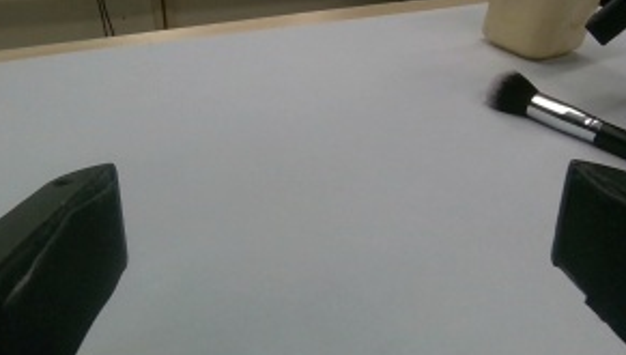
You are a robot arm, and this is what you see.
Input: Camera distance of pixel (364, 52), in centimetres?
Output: approximately 46.0 cm
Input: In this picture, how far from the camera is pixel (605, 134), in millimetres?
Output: approximately 330 mm
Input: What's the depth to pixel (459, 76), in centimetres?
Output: approximately 42.4 cm
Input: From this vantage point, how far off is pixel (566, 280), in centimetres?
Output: approximately 23.6 cm
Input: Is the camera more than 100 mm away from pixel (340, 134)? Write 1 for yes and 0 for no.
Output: 1
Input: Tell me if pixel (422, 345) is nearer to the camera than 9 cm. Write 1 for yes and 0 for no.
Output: 0
